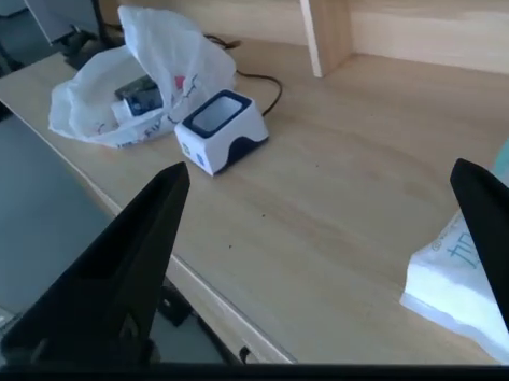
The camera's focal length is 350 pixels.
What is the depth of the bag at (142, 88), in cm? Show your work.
Actual span ≈ 25.2 cm
Endpoints: (99, 143), (194, 24)
Apparent span = √((194 − 99)² + (143 − 24)²) = 152 px
Depth = focal length × actual span ÷ apparent span = 350 × 25.2 ÷ 152 = 58.0 cm
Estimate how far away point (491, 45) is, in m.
0.477
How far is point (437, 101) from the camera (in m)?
0.469
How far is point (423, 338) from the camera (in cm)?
27.4
